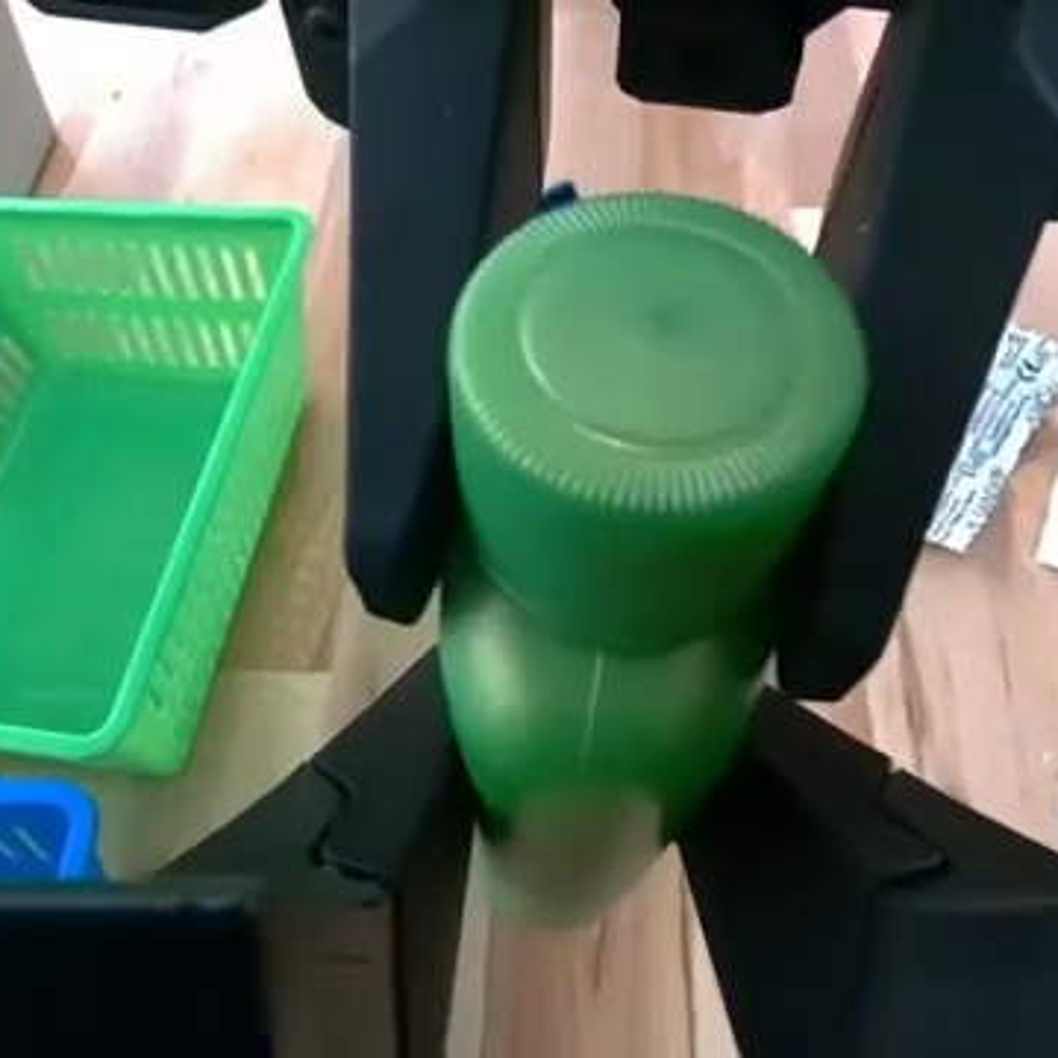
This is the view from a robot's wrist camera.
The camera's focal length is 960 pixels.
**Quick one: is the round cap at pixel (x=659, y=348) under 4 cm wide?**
yes

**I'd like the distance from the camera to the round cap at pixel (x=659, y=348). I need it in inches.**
1.9

